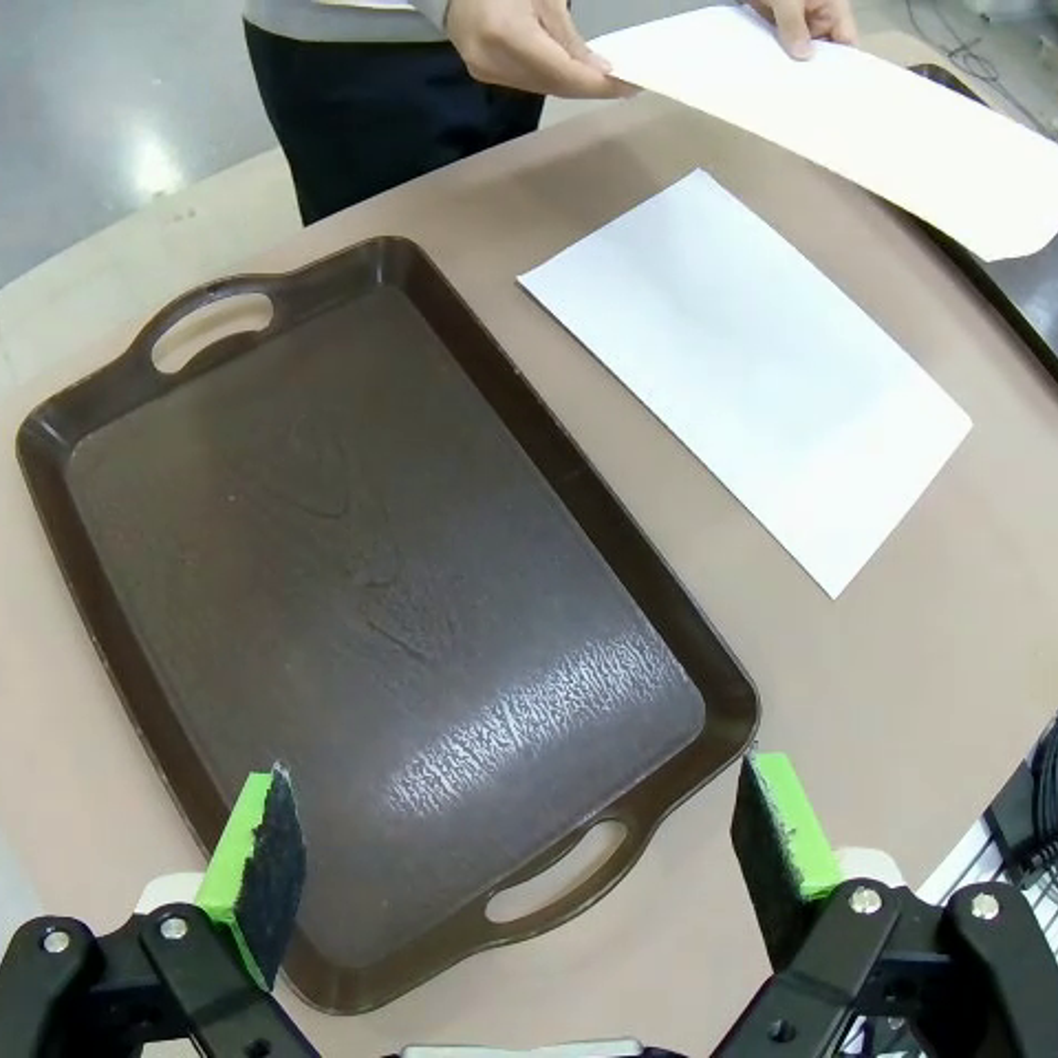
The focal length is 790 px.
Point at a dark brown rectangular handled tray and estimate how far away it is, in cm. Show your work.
Location: (347, 560)
Opposite edges: (155, 753), (588, 465)
Apparent span = sqrt((588 - 155)^2 + (753 - 465)^2) = 520 px
Physical span: about 28.9 cm
Distance = focal length * physical span / apparent span = 790 * 28.9 / 520 = 43.9 cm
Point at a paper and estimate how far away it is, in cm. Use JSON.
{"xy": [772, 375], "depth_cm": 52.8}
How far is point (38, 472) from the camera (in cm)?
42.1
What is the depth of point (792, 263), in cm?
57.2
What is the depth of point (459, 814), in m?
0.401
